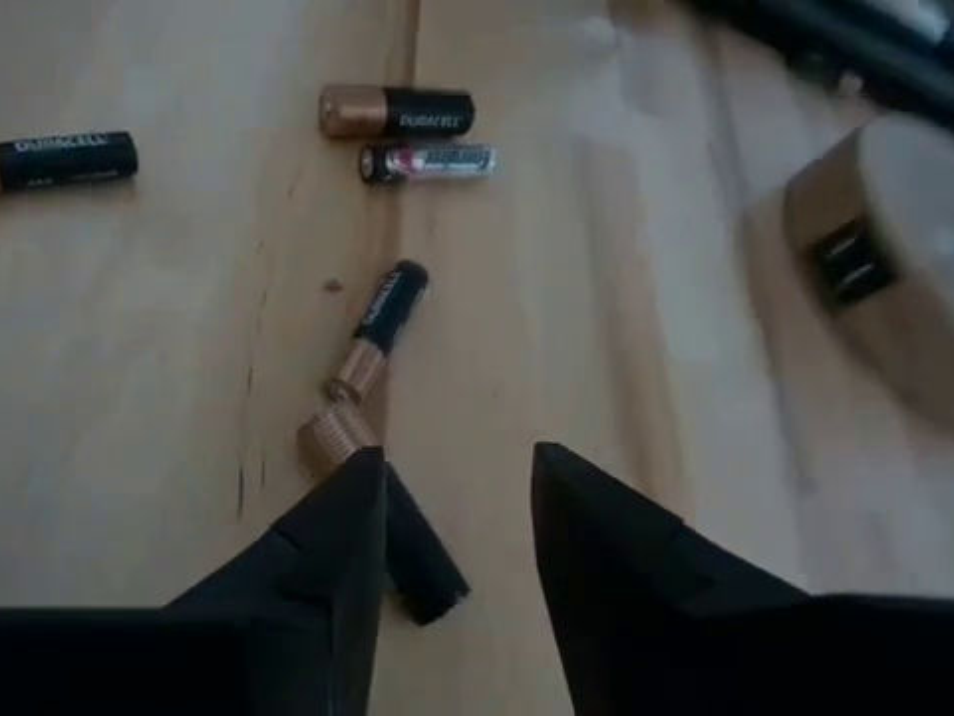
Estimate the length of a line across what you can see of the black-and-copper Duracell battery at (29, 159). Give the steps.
Physical size ≈ 1.1 cm
Endpoints: (27, 139), (33, 188)
Apparent size = √((33 - 27)² + (188 - 139)²) = 49 px
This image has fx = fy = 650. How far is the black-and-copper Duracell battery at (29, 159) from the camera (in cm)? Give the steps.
Depth = focal length × physical size / apparent size = 650 × 1.1 / 49 = 14.6 cm
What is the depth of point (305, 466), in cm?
14.3
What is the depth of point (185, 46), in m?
0.187
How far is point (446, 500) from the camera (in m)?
0.151
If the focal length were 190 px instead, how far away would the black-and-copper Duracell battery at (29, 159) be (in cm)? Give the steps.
Depth = focal length × physical size / apparent size = 190 × 1.1 / 49 = 4.3 cm
